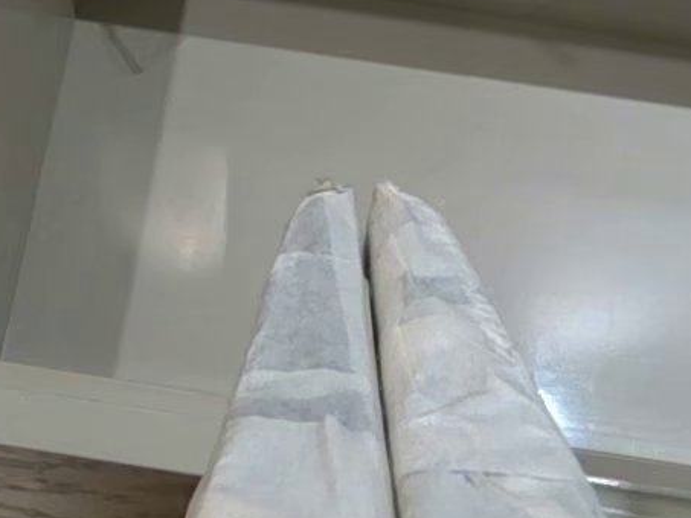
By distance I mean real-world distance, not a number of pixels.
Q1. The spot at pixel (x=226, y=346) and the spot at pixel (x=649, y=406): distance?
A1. 22.6 cm

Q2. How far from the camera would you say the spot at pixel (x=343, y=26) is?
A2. 58.4 cm

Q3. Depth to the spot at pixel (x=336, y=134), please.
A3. 56.6 cm

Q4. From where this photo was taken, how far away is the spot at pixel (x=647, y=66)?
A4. 59.5 cm

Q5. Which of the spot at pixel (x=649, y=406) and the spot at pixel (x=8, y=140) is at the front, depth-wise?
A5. The spot at pixel (x=8, y=140)

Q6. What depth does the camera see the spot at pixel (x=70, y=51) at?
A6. 56.4 cm

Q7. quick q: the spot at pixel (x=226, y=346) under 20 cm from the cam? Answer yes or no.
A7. No

